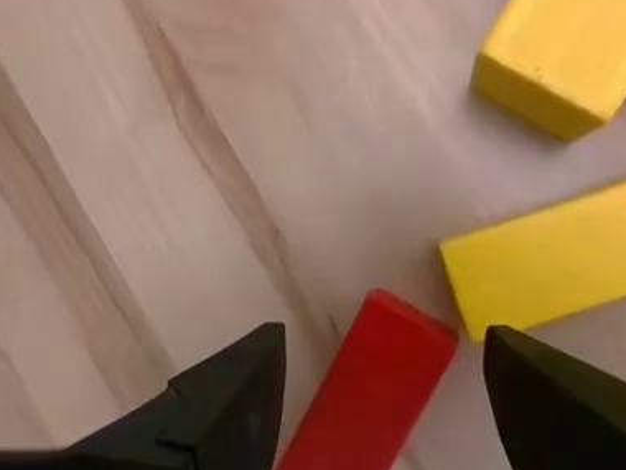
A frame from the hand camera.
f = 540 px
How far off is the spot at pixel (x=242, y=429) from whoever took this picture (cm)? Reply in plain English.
The camera is separated from the spot at pixel (x=242, y=429) by 7.3 centimeters.
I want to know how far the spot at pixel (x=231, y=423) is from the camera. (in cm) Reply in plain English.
The z-distance from the camera to the spot at pixel (x=231, y=423) is 6.9 centimeters.
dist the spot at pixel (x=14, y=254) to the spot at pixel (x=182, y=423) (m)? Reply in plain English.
The distance separating the spot at pixel (x=14, y=254) and the spot at pixel (x=182, y=423) is roughly 0.126 meters.
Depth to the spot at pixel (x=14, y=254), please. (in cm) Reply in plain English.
The z-distance from the camera to the spot at pixel (x=14, y=254) is 16.5 centimeters.
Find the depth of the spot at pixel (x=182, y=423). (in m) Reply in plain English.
In this image, the depth of the spot at pixel (x=182, y=423) is roughly 0.065 meters.
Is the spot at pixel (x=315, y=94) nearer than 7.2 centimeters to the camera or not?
no
